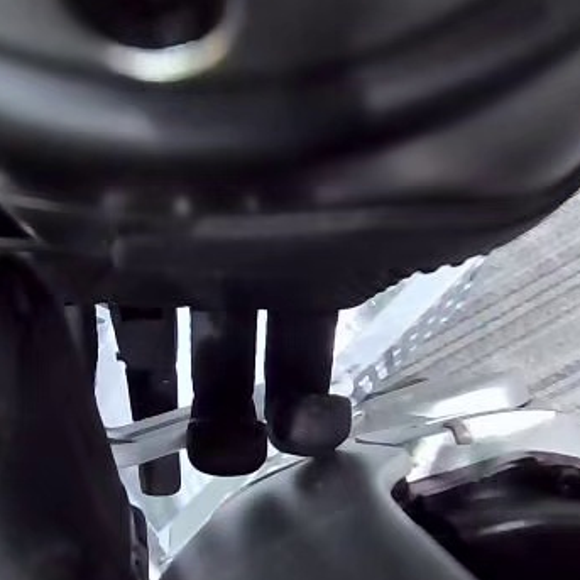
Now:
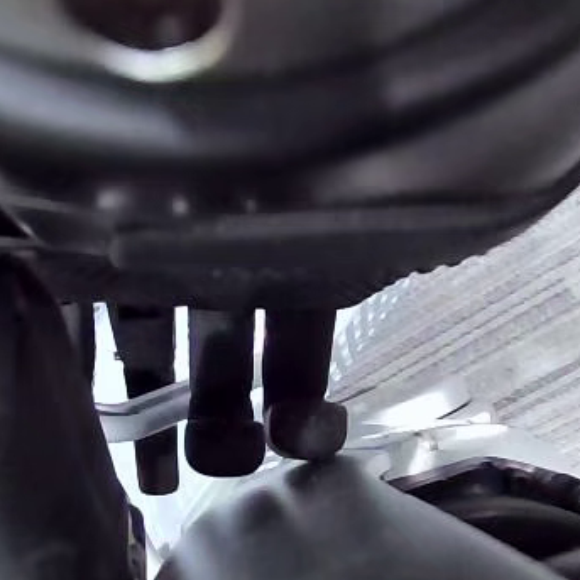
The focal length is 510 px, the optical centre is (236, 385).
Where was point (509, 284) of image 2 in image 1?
[562, 257]
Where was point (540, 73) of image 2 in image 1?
on the gripper
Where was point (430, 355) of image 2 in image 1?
[477, 330]
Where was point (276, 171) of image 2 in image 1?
on the gripper
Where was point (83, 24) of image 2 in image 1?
on the gripper
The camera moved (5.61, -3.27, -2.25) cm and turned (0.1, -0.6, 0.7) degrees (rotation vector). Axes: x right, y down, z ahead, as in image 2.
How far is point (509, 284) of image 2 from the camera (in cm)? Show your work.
Match in image 1: (562, 257)
Lens distortion: small
Corrected for the turn = (562, 257) rotated by (-0.1, 0.6, -0.7) degrees = (568, 253)
Disparity in x = 568 − 509 = 59 px
Pixels from centre = 568 − 236 = 332 px
Depth = (focal length × move right − pixels from centre × move ahead) ÷ disparity = (510 × 5.61 − 332 × (-2.25)) ÷ 59 = (2861.1 − (-747)) ÷ 59 = 3608.1 ÷ 59 = 61.2 cm
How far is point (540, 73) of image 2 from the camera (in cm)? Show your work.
Match in image 1: it moves with the camera, so can't triangulate
Depth by eye ≈ 4.9 cm
